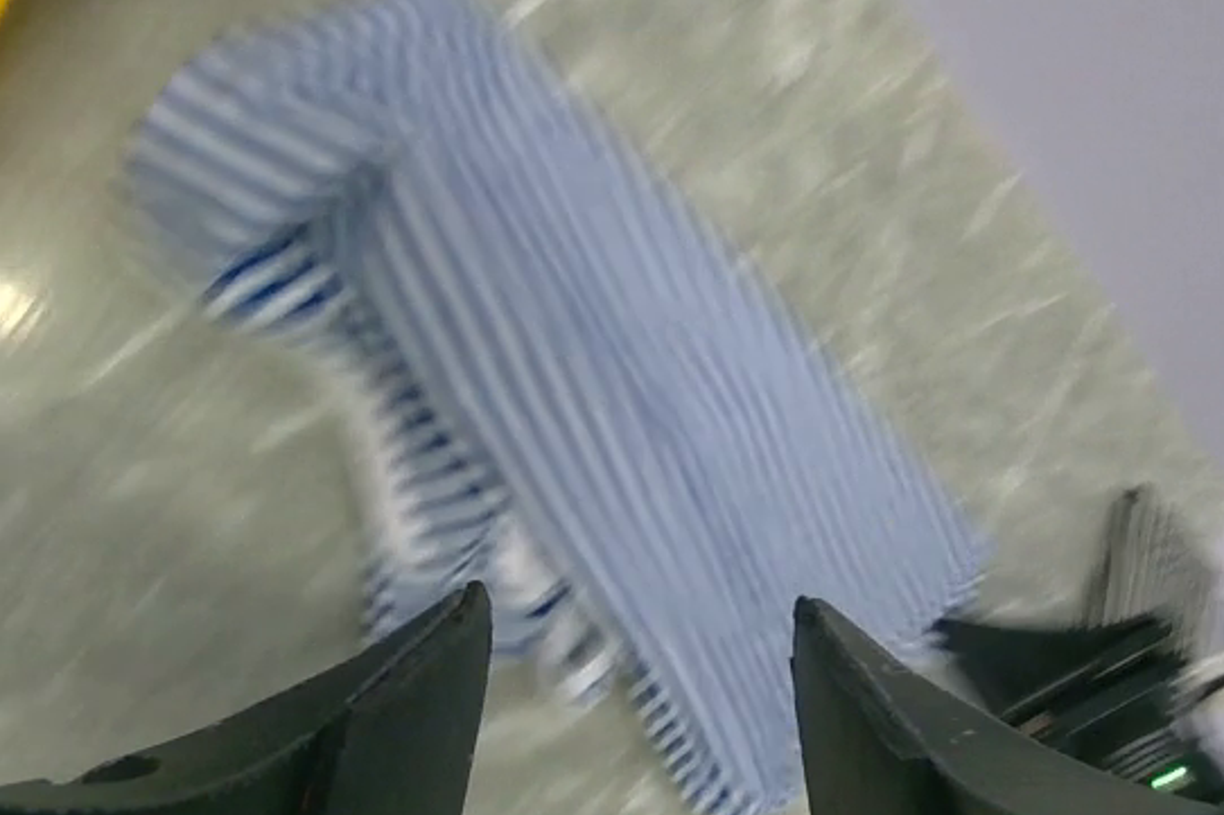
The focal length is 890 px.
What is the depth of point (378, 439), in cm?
30.6
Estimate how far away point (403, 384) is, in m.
0.310
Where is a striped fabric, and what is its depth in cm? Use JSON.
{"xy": [385, 186], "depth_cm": 29.7}
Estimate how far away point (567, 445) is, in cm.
35.6
